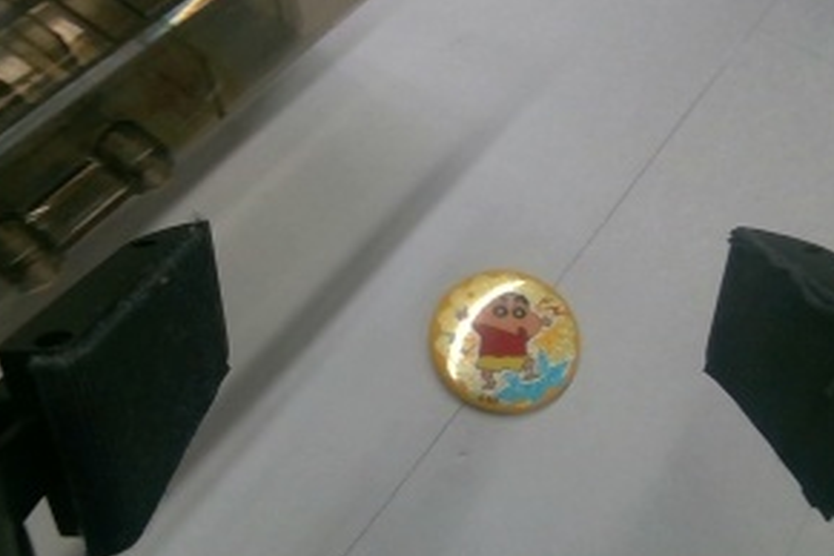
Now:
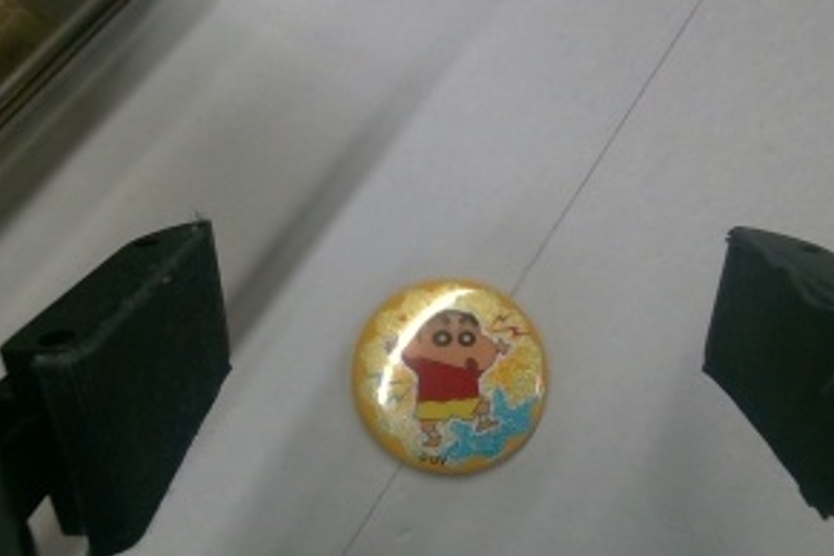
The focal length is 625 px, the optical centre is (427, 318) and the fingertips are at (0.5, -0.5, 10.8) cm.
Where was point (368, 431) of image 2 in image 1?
[439, 375]
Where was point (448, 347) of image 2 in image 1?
[504, 317]
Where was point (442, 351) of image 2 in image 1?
[500, 320]
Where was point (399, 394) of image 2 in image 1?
[466, 349]
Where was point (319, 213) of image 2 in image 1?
[407, 219]
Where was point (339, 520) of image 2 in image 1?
[412, 441]
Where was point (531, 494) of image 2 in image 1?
[564, 435]
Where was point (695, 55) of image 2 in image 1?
[703, 126]
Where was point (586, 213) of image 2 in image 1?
[614, 232]
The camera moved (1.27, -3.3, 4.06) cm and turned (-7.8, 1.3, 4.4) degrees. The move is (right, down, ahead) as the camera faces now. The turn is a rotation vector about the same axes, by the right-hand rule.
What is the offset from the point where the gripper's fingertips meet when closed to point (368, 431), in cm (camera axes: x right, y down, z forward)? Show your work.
In image 1: (439, 375)
Lens distortion: small
Without the rotation = (439, 375) rotated by (7.8, -1.3, -4.4) degrees = (426, 289)
Disparity in y = 289 - 431 = -142 px
Pixels from centre = 289 - 318 = -29 px
Depth = (focal length × move down - pixels from centre × move ahead) / disparity = (625 × (-3.3) - (-29) × 4.06) / (-142) = (-2062.5 - (-117.74)) / (-142) = -1944.76 / (-142) = 13.7 cm
Right of the camera = (x - centre x) × depth / focal length = (368 - 427) × 13.7 / 625 = -1.3 cm
Down from the camera = (y - centre y) × depth / focal length = (431 - 318) × 13.7 / 625 = 2.5 cm
From the fingertips = (right, down, depth) - fingertips = (-1.3, 2.5, 13.7) - (0.5, -0.5, 10.8) = (-1.8, 3.0, 2.9) cm
Between the fingers? no
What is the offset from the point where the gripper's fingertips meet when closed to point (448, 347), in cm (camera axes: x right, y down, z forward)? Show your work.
In image 1: (504, 317)
Lens distortion: small
Without the rotation = (504, 317) rotated by (7.8, -1.3, -4.4) degrees = (487, 226)
Disparity in y = 226 - 347 = -121 px
Pixels from centre = 226 - 318 = -92 px
Depth = (focal length × move down - pixels from centre × move ahead) / disparity = (625 × (-3.3) - (-92) × 4.06) / (-121) = (-2062.5 - (-373.52)) / (-121) = -1688.98 / (-121) = 14.0 cm
Right of the camera = (x - centre x) × depth / focal length = (448 - 427) × 14.0 / 625 = 0.5 cm
Down from the camera = (y - centre y) × depth / focal length = (347 - 318) × 14.0 / 625 = 0.6 cm
From the fingertips = (right, down, depth) - fingertips = (0.5, 0.6, 14.0) - (0.5, -0.5, 10.8) = (0.0, 1.1, 3.2) cm
Between the fingers? no
